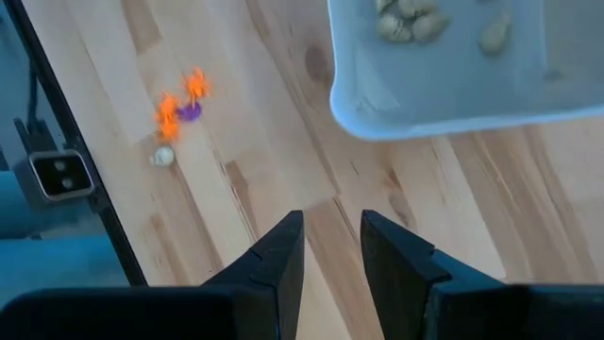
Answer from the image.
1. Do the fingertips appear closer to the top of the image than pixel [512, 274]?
yep
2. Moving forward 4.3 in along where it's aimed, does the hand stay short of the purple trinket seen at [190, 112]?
yep
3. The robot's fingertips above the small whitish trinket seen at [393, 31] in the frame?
nope
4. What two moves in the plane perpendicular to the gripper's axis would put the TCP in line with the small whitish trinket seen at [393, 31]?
right: 1.9 in, up: 2.8 in
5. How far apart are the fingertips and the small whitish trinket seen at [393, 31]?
6.5 in
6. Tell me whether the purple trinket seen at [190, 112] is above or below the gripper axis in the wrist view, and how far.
up: 0.3 in
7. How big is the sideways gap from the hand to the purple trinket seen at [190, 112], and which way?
left: 4.6 in
